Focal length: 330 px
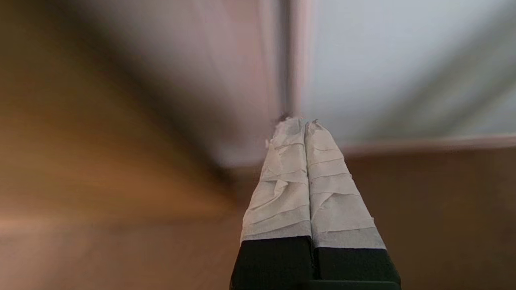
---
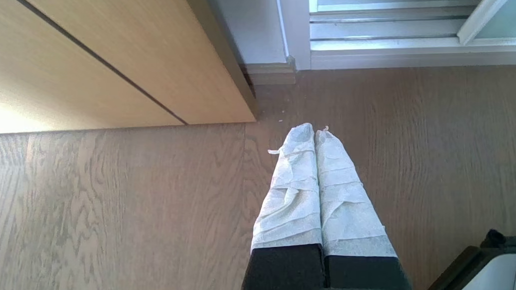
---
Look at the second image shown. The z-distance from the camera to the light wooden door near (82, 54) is 43.7 cm.
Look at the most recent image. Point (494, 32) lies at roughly 58.9 cm from the camera.
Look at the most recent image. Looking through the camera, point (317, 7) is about 68.8 cm away.
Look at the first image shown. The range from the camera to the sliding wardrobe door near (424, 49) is 41.7 cm.
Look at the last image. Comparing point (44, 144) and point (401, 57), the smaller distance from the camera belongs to point (401, 57).
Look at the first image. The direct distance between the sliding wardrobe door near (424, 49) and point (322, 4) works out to 17.4 cm.
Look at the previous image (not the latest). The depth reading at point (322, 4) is 33.6 cm.
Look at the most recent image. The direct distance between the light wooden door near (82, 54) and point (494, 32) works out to 70.5 cm.
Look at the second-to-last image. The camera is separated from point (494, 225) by 76.4 cm.
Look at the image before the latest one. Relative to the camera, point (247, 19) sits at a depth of 33.6 cm.
